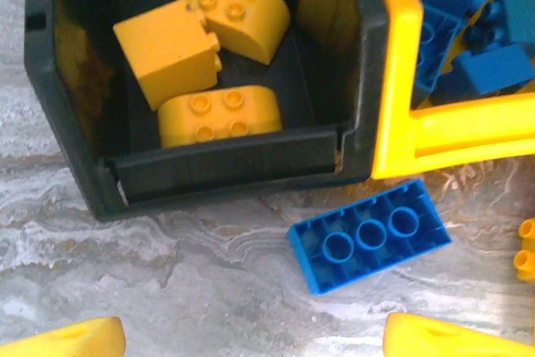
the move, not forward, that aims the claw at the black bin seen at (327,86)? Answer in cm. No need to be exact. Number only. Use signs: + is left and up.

(-3, +5)

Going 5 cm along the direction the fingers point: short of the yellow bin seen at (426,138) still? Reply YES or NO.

YES.

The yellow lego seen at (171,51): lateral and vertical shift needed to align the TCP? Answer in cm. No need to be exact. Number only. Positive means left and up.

(+4, +6)

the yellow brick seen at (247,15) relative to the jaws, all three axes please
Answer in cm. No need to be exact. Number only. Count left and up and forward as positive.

(+0, +8, +14)

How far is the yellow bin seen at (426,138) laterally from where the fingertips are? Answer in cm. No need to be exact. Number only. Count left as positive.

-7

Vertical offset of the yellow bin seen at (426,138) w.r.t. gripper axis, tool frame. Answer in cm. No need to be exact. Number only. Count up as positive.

+3

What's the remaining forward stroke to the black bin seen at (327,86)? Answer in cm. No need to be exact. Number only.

10

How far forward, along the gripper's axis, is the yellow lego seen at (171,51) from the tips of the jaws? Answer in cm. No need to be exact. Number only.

11

